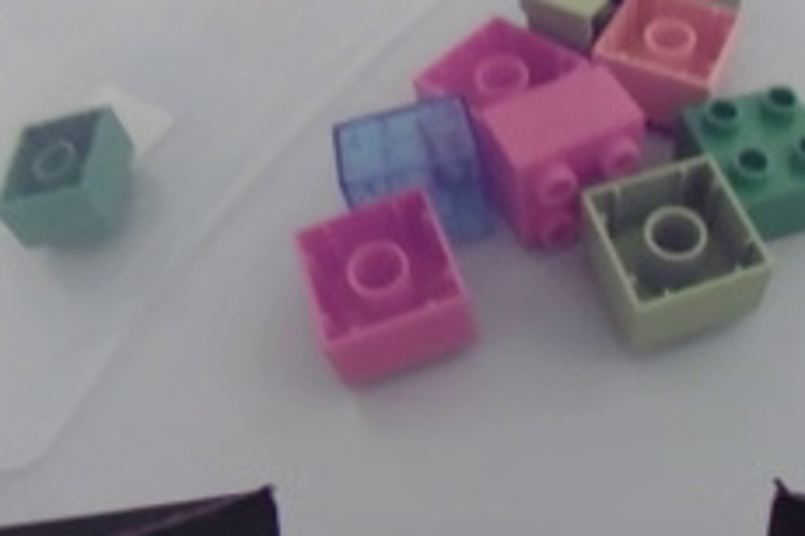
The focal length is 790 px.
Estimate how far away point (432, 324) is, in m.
0.161
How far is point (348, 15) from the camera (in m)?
0.239
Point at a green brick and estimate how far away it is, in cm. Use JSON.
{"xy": [757, 138], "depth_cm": 17.9}
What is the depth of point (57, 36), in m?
0.254
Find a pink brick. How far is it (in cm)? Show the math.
Position in the image: (393, 310)
Edges: (357, 207), (410, 367)
Size in the image = sqrt((410 - 357)^2 + (367 - 207)^2) = 169 px
True size: about 3.6 cm
Distance from the camera = focal length * true size / size in the image = 790 * 3.6 / 169 = 16.8 cm
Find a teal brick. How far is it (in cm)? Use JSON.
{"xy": [68, 187], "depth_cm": 18.8}
